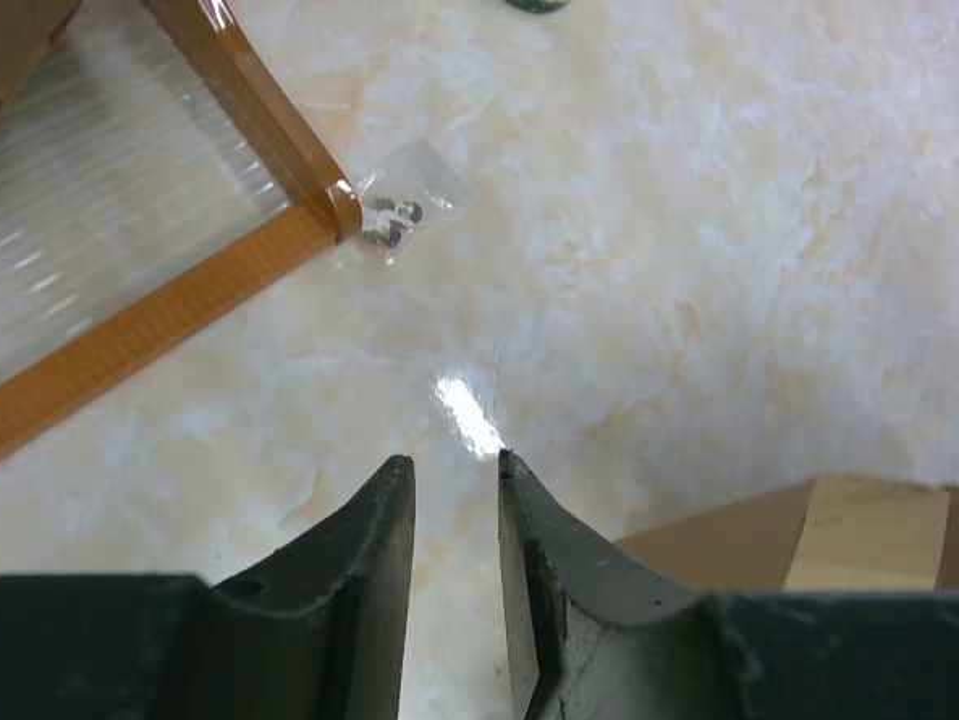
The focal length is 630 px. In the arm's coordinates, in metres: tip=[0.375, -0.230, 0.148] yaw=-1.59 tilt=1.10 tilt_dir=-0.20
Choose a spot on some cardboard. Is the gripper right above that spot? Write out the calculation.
Cardboard: at (835, 533)
Where the gripper would land: (362, 491)
Error right in the image ≈ 0.116 m
Error up in the image ≈ -0.016 m
Image right, in the arm's axes = (cos(yaw), sin(yaw)) = (cos(-1.59), sin(-1.59)) = (-0.019, -1.000)
Image up, in the arm's axes = (-sin(yaw), cos(yaw)) = (1.000, -0.019)
Move = error right × image right + error up × image up = 0.116 × (-0.019, -1.000) + (-0.016) × (1.000, -0.019) = (-0.018, -0.116) m
Goal = tip + move = (0.375, -0.230) + (-0.018, -0.116) = (0.357, -0.346) m
Distance to move = √((-0.018)² + (-0.116)²) = 0.117 m
Lined up (within 0.02 m)? 0.117 ≥ 0.02, so no
